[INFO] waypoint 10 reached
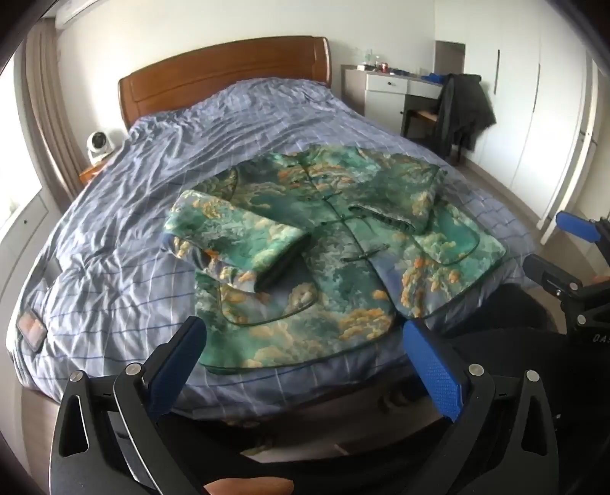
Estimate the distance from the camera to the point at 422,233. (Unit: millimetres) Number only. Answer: 391
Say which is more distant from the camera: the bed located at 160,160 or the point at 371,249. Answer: bed located at 160,160
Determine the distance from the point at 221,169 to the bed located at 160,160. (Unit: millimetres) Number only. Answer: 415
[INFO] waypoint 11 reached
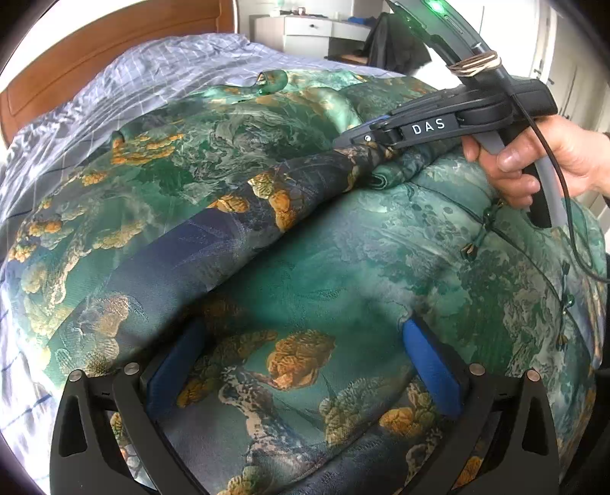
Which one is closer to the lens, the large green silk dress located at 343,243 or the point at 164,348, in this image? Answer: point at 164,348
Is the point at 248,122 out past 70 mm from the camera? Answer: Yep
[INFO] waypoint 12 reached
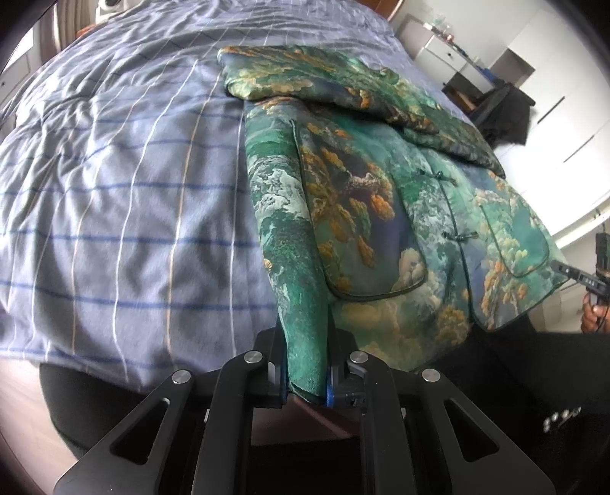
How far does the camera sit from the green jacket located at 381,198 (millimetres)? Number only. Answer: 217
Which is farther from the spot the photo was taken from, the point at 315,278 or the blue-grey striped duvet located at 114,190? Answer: blue-grey striped duvet located at 114,190
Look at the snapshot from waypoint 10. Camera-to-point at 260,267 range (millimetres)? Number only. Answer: 319
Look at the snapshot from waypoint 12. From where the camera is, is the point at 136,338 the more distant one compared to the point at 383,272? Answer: Nope
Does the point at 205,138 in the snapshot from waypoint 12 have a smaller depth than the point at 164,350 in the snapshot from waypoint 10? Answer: Nope
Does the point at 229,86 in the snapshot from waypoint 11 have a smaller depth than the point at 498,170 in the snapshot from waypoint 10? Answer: Yep
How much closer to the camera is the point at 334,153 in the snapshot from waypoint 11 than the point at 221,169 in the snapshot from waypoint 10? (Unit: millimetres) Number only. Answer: 538
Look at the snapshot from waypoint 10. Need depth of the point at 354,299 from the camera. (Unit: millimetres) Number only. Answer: 324
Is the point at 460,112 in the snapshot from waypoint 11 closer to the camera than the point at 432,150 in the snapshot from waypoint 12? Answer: Yep
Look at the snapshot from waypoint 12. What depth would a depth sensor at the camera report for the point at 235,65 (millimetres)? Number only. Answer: 227
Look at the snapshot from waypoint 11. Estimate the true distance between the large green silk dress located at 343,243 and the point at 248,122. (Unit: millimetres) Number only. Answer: 123
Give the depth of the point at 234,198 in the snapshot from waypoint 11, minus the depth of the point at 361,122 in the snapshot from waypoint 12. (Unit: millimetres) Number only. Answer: -181
